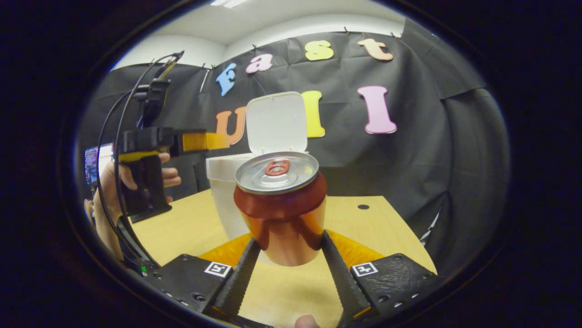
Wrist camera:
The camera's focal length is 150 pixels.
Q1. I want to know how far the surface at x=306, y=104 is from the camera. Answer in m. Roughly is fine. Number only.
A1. 0.72

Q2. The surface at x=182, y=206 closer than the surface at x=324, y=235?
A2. Nope

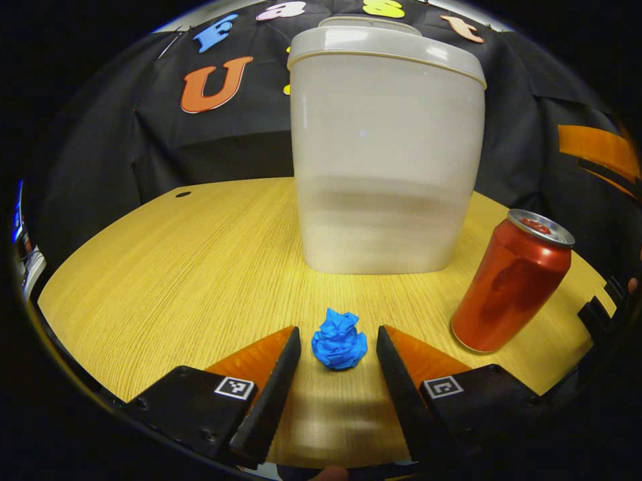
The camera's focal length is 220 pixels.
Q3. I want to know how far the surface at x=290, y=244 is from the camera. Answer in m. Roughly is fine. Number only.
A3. 0.29

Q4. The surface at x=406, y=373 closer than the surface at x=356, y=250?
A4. Yep

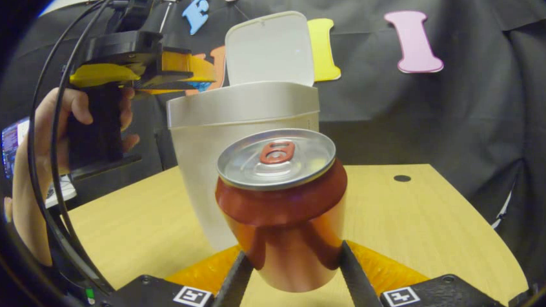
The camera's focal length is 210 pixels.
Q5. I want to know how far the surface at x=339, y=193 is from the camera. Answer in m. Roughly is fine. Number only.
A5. 0.08

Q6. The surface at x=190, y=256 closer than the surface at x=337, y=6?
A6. Yep

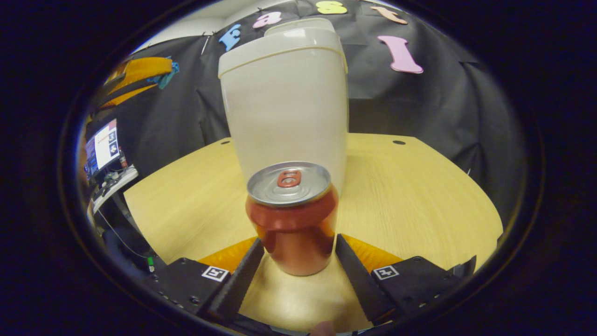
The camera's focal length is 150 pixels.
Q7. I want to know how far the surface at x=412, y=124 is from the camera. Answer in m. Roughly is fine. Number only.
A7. 0.53

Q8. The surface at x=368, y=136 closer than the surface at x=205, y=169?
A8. Nope

